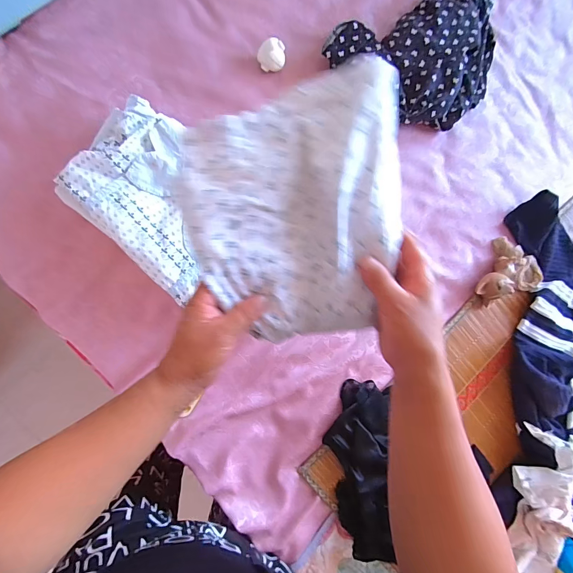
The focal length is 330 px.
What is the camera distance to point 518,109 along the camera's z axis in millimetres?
653

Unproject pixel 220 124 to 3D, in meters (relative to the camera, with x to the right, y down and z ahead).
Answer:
(-0.058, -0.142, 0.296)

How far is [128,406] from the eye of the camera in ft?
0.896

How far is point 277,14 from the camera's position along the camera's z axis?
1.882 ft

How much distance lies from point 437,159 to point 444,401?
0.497 meters

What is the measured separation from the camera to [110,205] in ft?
1.492

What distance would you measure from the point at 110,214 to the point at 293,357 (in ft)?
1.133

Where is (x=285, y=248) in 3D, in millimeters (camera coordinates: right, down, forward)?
(-1, -34, 305)

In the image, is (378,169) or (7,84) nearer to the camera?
(378,169)

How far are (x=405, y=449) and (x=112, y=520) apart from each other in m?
0.454

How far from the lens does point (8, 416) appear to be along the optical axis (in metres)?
1.044

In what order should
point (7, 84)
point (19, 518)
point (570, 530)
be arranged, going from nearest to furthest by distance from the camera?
point (19, 518) → point (7, 84) → point (570, 530)

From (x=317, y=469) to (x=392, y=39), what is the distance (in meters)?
0.729

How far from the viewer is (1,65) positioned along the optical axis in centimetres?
48.4

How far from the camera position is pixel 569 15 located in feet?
2.226

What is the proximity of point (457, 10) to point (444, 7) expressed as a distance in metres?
0.021

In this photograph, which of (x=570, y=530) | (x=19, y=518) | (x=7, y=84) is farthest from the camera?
(x=570, y=530)

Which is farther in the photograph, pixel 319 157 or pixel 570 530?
pixel 570 530

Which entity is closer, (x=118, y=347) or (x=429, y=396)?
(x=429, y=396)

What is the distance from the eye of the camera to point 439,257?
60.9cm

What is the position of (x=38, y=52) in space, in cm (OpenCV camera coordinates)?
(-36.1, -34.0, 48.9)

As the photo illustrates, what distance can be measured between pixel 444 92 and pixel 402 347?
19.60 inches

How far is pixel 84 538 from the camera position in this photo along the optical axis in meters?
0.457
